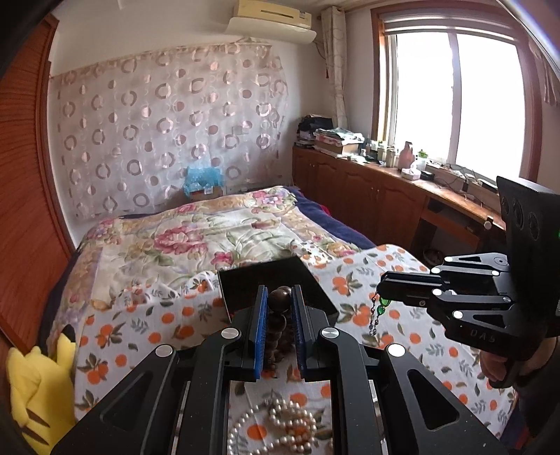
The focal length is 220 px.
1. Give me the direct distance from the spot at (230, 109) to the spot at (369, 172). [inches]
53.4 in.
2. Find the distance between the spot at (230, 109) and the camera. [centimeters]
171.1 cm.
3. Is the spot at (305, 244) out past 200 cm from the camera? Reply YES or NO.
NO.
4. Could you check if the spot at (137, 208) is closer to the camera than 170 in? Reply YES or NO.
YES.
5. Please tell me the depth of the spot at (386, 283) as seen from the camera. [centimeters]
15.3 cm.
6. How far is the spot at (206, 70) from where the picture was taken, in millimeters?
1410 mm.
